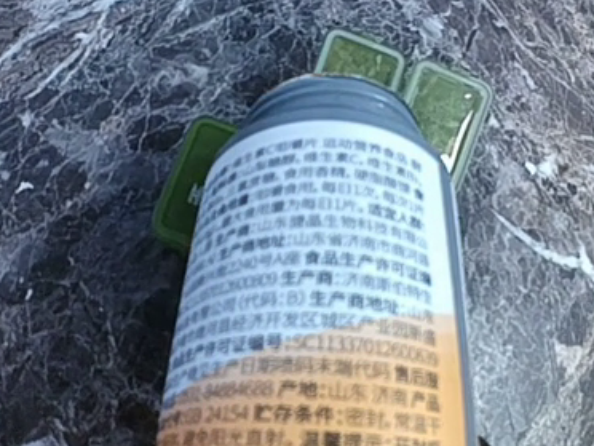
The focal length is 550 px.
Q: Please identify which of the point at <491, 267> and the point at <26, 355> is nearest the camera. Reply in plain English.
A: That's the point at <26, 355>.
Q: Out of the point at <23, 75> and the point at <435, 445>, which one is the farther away? Reply in plain English.
A: The point at <23, 75>, I'd say.
Q: how far behind the point at <414, 74>, depth-wise, is the point at <337, 16>? Reply in plain English.
A: 5.0 centimetres.
Q: What is the distance between the camera and the point at <59, 211>? Reply in plain English.
A: That's 16.4 centimetres.
Q: From the point at <414, 74>, how far is the point at <59, 211>? Reply in plain English.
A: It comes to 12.1 centimetres.
